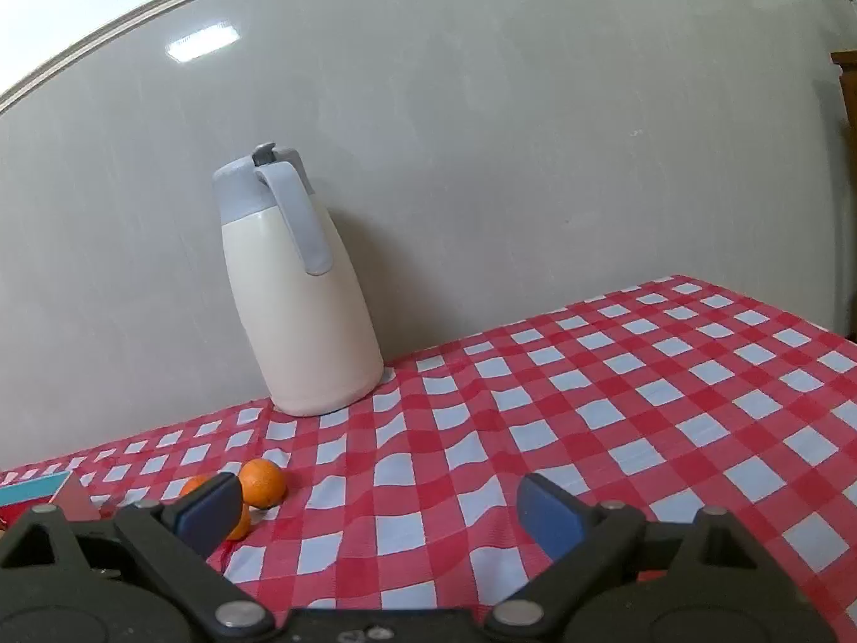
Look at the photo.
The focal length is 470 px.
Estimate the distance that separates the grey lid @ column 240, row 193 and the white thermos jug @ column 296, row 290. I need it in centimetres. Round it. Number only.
11
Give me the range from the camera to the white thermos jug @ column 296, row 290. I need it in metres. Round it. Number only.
0.43
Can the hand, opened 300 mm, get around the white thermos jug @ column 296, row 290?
Yes.
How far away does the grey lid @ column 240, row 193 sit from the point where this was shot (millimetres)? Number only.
407
